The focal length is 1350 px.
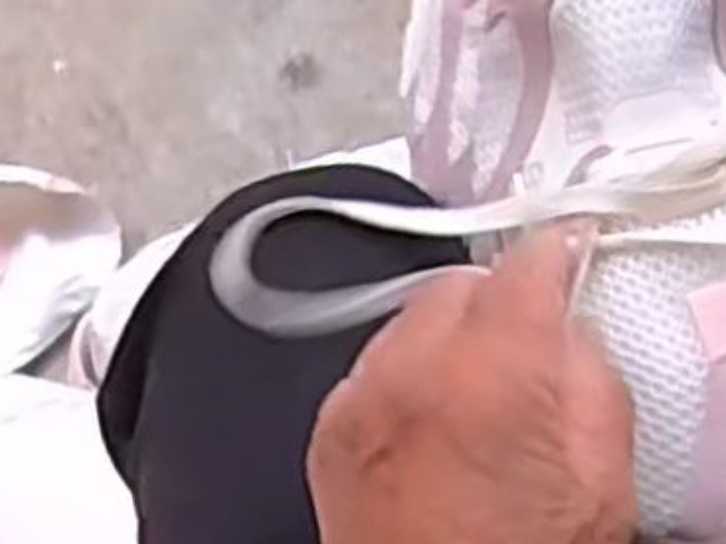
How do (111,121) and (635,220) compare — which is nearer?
(635,220)

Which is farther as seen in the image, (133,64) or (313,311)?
(133,64)

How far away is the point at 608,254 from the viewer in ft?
1.170

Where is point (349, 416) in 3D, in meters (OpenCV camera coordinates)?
(-0.003, 0.032, 0.308)

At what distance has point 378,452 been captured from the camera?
0.992ft

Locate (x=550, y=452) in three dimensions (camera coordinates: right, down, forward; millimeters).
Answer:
(41, 39, 292)

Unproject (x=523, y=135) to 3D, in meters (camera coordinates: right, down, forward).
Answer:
(0.047, -0.040, 0.394)

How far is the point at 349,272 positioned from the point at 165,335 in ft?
0.214

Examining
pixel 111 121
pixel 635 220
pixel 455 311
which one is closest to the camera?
pixel 455 311

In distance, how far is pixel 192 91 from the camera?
0.860 m

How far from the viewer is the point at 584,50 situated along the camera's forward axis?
0.366m

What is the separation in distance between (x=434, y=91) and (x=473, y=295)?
5.55 inches

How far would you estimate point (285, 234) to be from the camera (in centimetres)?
39.3

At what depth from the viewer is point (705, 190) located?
0.353 metres

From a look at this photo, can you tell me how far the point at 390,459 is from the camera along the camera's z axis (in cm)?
30.0

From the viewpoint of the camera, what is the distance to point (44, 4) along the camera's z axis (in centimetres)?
88.2

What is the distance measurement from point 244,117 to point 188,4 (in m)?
0.084

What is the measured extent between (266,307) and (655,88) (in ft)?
0.409

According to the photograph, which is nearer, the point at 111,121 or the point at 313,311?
the point at 313,311

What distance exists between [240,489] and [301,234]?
7.9 cm

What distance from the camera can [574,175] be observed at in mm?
367

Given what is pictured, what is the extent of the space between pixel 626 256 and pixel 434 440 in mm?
94

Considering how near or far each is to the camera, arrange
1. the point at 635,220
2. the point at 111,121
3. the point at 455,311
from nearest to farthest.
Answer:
the point at 455,311
the point at 635,220
the point at 111,121
